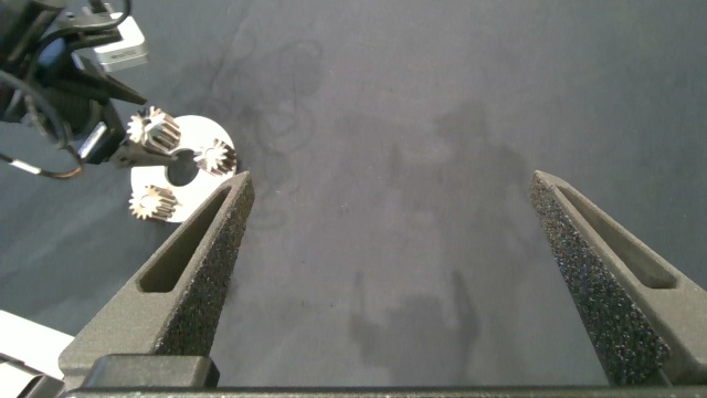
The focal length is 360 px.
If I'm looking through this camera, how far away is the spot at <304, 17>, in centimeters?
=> That's 48.1 centimeters.
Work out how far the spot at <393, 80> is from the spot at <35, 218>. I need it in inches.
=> That's roughly 19.8 inches.
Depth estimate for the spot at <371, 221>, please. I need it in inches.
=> The spot at <371, 221> sits about 16.0 inches away.
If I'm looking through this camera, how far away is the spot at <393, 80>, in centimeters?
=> Close to 44.1 centimeters.
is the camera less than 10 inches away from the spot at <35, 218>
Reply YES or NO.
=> NO
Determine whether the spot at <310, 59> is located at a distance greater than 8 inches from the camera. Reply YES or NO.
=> YES
